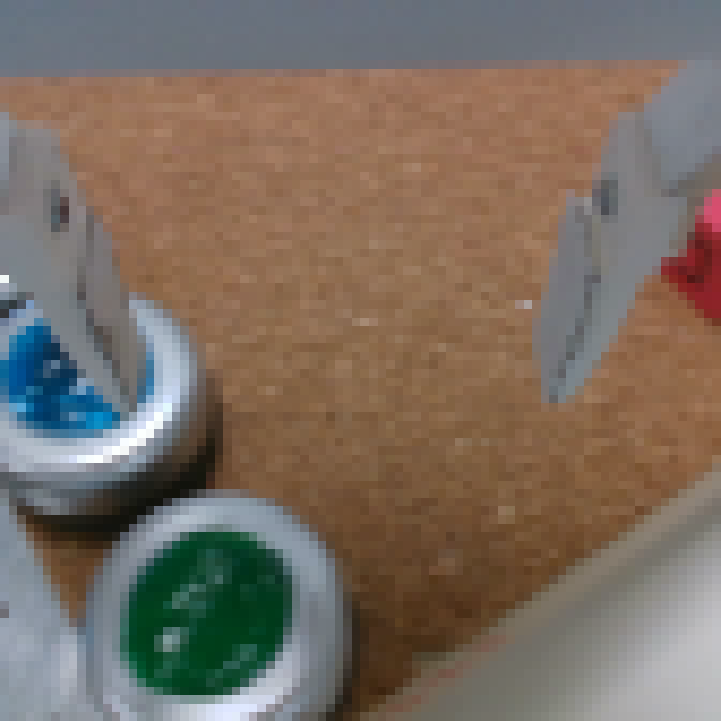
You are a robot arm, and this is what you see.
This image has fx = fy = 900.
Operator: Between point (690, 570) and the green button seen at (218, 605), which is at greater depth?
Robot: point (690, 570)
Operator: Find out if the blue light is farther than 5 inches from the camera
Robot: yes
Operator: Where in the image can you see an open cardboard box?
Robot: no open cardboard box in this image
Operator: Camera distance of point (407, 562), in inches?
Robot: 10.6
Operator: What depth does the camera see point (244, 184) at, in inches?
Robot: 13.9
